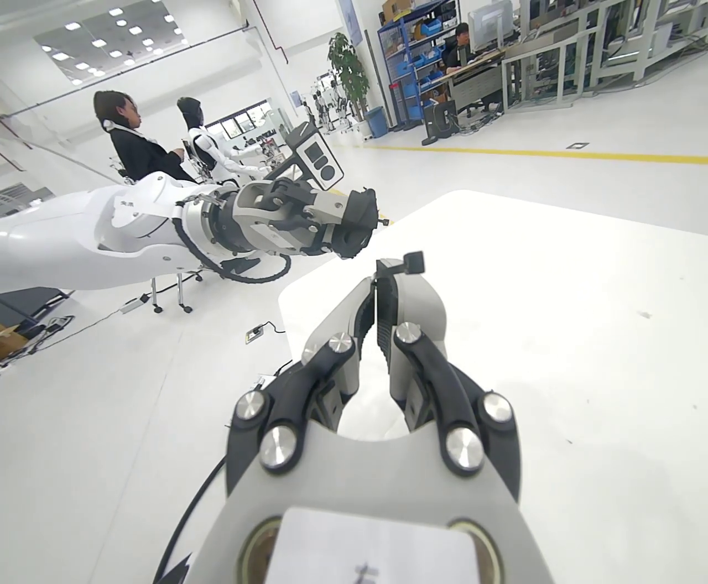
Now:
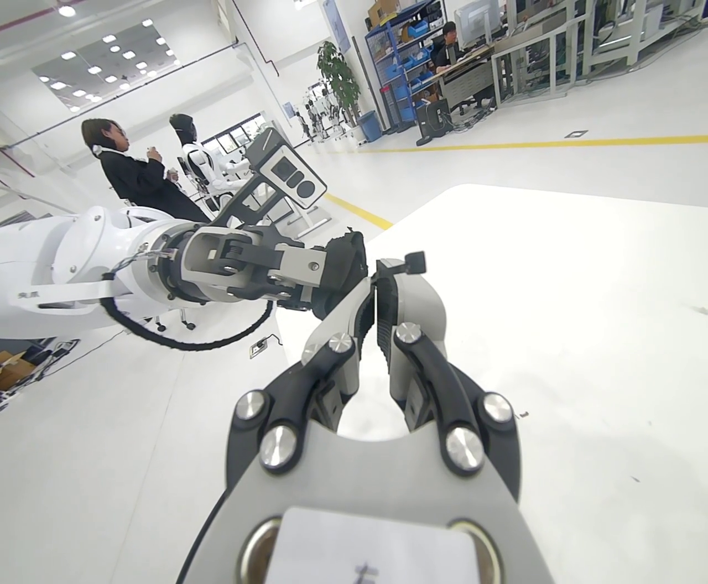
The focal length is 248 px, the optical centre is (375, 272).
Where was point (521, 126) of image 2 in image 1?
[526, 133]
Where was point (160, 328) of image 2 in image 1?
[157, 310]
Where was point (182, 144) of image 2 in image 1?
[189, 127]
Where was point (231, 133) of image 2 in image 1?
[236, 118]
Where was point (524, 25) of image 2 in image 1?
[536, 32]
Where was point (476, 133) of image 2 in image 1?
[481, 136]
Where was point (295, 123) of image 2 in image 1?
[302, 113]
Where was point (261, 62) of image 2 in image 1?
[271, 48]
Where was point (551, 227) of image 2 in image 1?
[537, 236]
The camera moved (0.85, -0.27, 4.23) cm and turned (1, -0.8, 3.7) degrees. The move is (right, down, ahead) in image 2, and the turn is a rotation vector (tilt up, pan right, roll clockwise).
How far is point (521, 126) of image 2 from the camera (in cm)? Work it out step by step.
Match in image 1: (526, 133)
Lens distortion: small
Corrected for the turn = (526, 133) rotated by (-1, 0.8, -3.7) degrees = (520, 128)
Parallax in y = 128 - 126 = 2 px, too small to triangulate
Depth: about 267.9 cm
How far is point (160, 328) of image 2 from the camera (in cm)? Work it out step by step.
Match in image 1: (157, 310)
Lens distortion: small
Corrected for the turn = (157, 310) rotated by (-1, 0.8, -3.7) degrees = (165, 328)
Parallax in x = 165 - 160 = 5 px, too small to triangulate
Depth: about 241.5 cm
